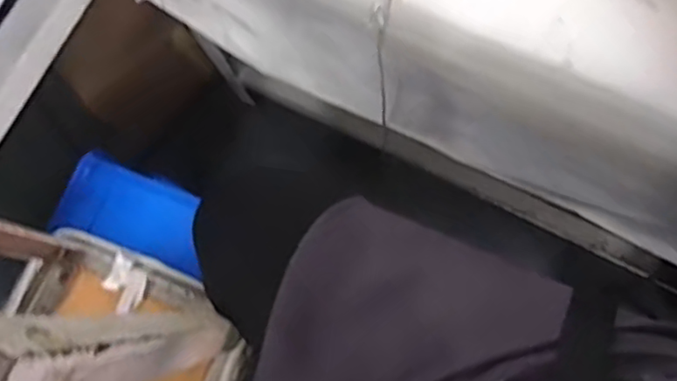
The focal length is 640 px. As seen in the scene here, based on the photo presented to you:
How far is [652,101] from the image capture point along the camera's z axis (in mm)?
420

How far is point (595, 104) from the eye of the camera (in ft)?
1.43

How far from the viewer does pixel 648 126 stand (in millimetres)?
432

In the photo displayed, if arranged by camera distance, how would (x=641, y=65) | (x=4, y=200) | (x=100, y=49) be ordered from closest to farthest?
(x=641, y=65) < (x=4, y=200) < (x=100, y=49)

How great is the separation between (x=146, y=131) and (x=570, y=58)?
85.6 cm

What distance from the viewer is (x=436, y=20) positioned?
45.1 centimetres

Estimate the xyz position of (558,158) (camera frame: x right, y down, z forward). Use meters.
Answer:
(0.200, -0.029, 0.565)

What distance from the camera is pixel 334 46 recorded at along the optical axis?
65.1 cm

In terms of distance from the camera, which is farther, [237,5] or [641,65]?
[237,5]

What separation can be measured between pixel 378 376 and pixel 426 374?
1.33 inches

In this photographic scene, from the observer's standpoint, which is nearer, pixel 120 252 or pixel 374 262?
pixel 374 262

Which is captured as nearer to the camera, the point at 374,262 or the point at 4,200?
the point at 374,262

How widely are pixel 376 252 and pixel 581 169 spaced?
0.23 metres

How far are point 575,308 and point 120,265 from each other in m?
0.47

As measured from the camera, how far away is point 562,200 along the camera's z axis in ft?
2.18

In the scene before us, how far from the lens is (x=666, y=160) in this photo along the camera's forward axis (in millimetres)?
454

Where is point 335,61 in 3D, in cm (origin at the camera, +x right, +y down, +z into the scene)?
(-0.3, -13.6, 66.1)

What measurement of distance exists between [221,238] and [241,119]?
49.6 centimetres

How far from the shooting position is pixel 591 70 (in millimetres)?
420

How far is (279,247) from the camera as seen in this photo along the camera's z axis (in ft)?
2.51

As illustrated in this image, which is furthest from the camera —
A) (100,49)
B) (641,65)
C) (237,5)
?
(100,49)

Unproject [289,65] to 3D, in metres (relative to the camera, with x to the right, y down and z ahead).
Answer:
(-0.051, -0.133, 0.675)

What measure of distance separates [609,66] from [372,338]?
249mm
